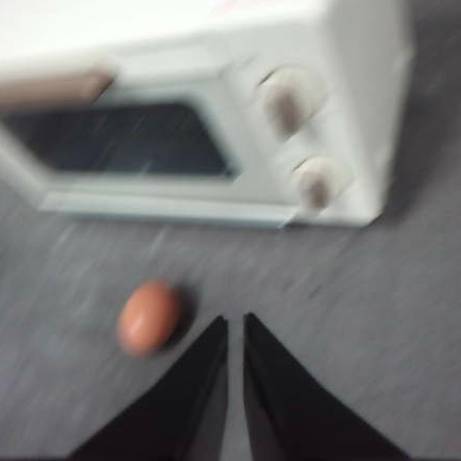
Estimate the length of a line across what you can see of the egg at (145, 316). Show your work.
Actual size ≈ 4.3 cm
Opposite edges: (125, 304), (172, 332)
Apparent size = √((172 - 125)² + (332 - 304)²) = 55 px
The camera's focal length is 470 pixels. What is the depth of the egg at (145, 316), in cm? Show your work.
Distance = focal length × actual size / apparent size = 470 × 4.3 / 55 = 36.7 cm
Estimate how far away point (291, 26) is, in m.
0.242
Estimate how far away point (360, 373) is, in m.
0.317
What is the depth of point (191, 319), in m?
0.393
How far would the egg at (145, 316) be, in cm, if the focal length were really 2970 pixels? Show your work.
Distance = focal length × actual size / apparent size = 2970 × 4.3 / 55 = 232.2 cm
